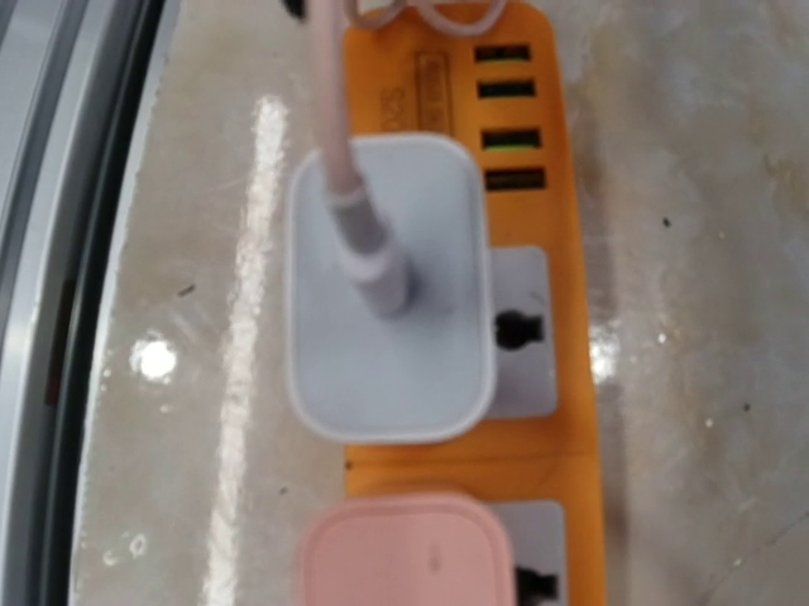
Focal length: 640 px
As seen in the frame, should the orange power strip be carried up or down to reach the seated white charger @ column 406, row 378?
down
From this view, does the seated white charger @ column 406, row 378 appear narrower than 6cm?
yes
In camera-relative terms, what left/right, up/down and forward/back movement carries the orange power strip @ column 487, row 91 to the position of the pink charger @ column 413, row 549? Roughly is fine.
left by 2cm, down by 8cm, back by 6cm
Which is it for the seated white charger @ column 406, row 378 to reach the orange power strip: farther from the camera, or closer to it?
farther
